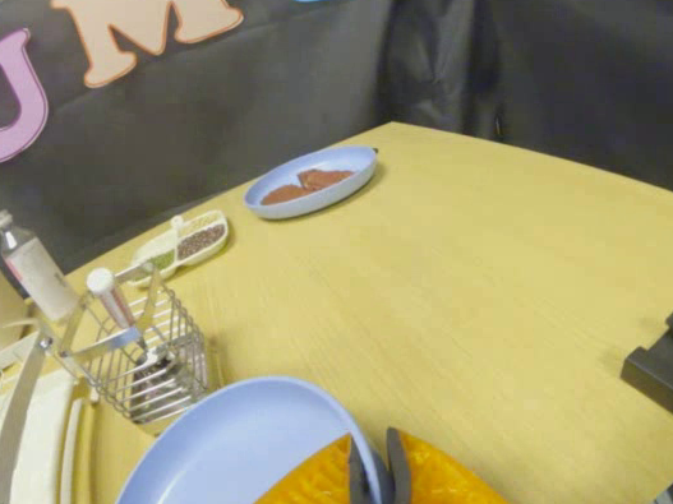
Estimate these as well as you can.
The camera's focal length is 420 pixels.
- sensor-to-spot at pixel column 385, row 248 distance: 40cm
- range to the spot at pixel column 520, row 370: 24cm
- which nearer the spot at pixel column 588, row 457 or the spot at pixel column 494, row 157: the spot at pixel column 588, row 457
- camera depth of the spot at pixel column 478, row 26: 77cm
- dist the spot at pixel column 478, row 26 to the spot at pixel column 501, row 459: 95cm
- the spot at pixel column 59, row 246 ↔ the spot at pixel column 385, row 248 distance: 74cm
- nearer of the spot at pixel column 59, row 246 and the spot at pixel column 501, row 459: the spot at pixel column 501, row 459
